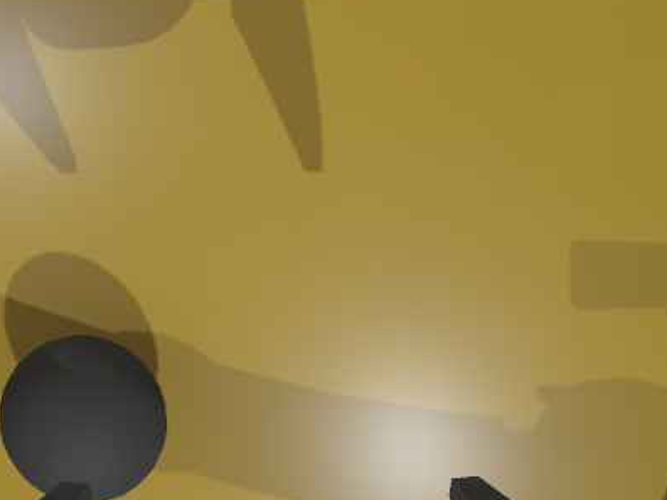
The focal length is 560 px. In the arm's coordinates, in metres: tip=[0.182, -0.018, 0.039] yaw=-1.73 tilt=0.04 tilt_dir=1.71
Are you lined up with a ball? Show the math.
Ball: at (83, 416)
Going straight down, the gripper lands at: (278, 343)
Offset right in the image: about -0.065 m
Offset up in the image: about -0.006 m
Image right, in the arm's axes = (cos(yaw), sin(yaw)) = (cos(-1.73), sin(-1.73)) = (-0.159, -0.987)
Image up, in the arm's axes = (-sin(yaw), cos(yaw)) = (0.987, -0.159)
Move = offset right * image right + offset up * image up = -0.065 * (-0.159, -0.987) + (-0.006) * (0.987, -0.159) = (0.004, 0.065) m
Target = tip + move = (0.182, -0.018) + (0.004, 0.065) = (0.186, 0.047) m
Distance to move = sqrt(0.004^2 + 0.065^2) = 0.065 m
Lined up (within 0.02 m)? 0.065 >= 0.02, so no
